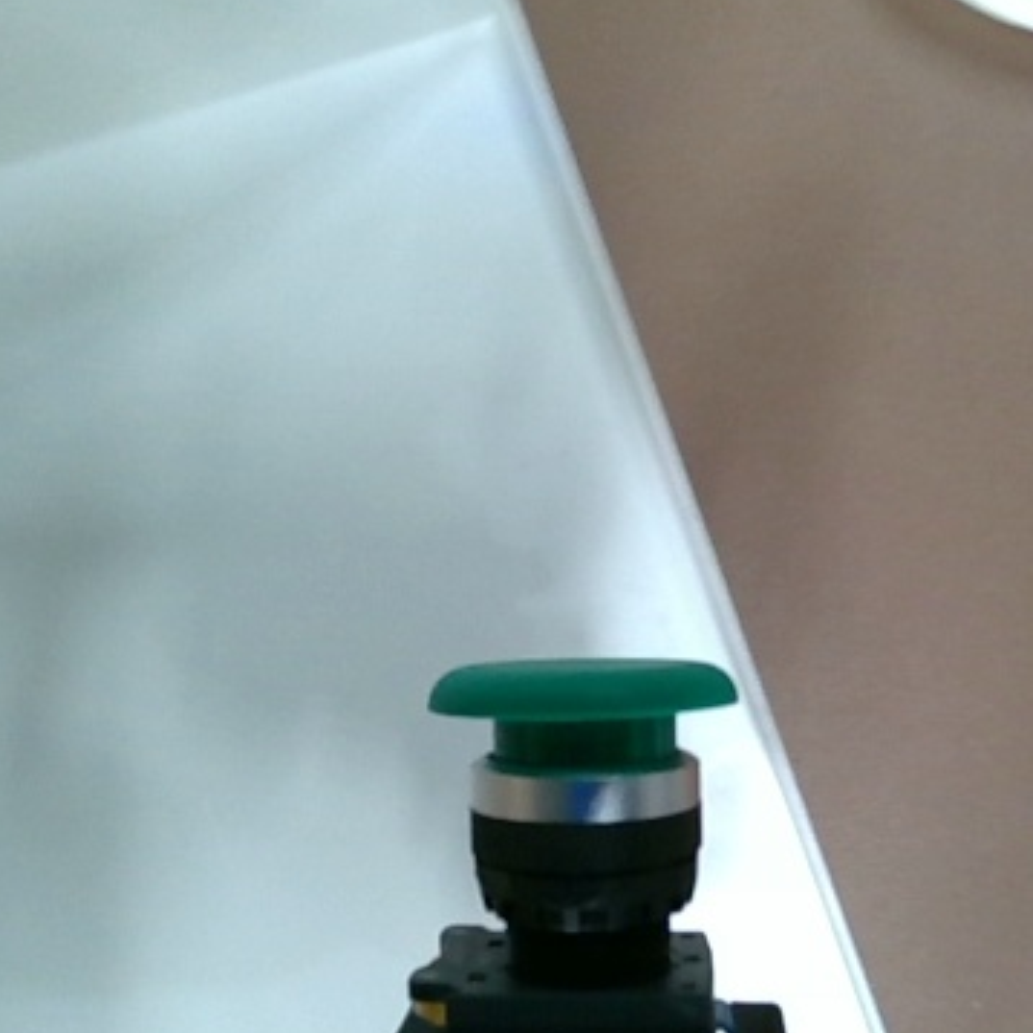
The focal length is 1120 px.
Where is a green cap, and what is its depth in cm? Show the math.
Location: (569, 714)
Edge pixels: (582, 659), (582, 771)
Size in the image = 771 - 659 = 112 px
Actual size ≈ 1.3 cm
Distance from the camera = focal length × actual size / size in the image = 1120 × 1.3 / 112 = 13.0 cm
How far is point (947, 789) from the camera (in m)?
0.305
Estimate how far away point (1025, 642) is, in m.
0.304
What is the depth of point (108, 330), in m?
0.226
